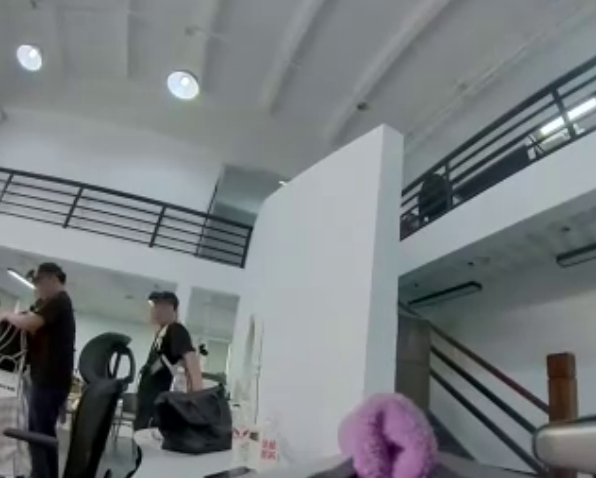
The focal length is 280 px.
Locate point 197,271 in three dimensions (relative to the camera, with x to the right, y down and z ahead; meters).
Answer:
(-1.469, 0.422, 4.234)

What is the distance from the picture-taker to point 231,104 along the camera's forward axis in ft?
17.999

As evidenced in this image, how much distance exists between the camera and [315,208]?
155.5 cm

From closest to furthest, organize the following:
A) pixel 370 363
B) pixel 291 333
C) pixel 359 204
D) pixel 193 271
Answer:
pixel 370 363 → pixel 359 204 → pixel 291 333 → pixel 193 271

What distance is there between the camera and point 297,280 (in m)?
1.497

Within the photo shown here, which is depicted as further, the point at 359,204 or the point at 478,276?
the point at 478,276

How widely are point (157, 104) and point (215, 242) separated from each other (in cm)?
280.5

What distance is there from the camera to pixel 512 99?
11.594ft

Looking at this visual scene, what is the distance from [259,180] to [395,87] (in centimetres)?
292.4

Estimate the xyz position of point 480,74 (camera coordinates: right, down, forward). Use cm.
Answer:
(262.4, -280.1, 382.1)

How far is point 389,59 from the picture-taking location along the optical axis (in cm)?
407.9

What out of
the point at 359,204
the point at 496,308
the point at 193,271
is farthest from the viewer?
the point at 193,271

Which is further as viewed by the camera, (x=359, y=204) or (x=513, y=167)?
(x=513, y=167)

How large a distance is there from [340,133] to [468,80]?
2500 millimetres

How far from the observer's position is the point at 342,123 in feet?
17.098

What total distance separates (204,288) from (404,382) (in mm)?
3871

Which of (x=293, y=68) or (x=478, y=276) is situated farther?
(x=293, y=68)

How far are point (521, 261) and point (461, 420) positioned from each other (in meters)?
2.034

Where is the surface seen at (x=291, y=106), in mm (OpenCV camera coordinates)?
(-192, -2429, 5380)

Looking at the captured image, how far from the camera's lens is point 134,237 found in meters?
4.279

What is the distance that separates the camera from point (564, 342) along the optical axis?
178.1cm

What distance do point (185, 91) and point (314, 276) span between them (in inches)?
161.92

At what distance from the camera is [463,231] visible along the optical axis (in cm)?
216.6
